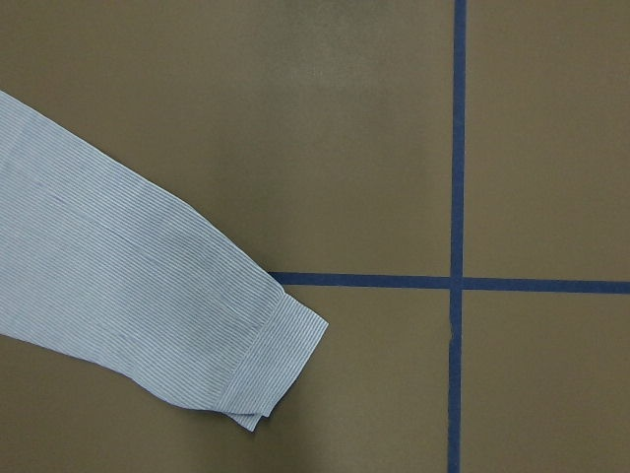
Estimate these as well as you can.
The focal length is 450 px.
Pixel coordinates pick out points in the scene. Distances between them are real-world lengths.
[request] What's the length of the vector from point column 492, row 331 to point column 487, row 451? No need to be exact. Answer in a sentence.
[reply] The distance from point column 492, row 331 to point column 487, row 451 is 10cm.
[request] Now find how far point column 449, row 262 is from point column 603, row 151. No need to be exact. Answer in a sentence.
[reply] Point column 603, row 151 and point column 449, row 262 are 16cm apart.
[request] Point column 492, row 331 closer than 80cm to the lens? (Y/N)
[reply] Y
